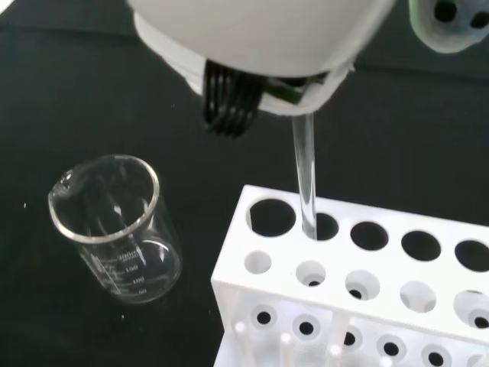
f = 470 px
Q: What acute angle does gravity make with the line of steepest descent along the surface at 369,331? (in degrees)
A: 88
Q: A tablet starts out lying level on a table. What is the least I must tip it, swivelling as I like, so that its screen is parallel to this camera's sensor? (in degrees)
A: 39
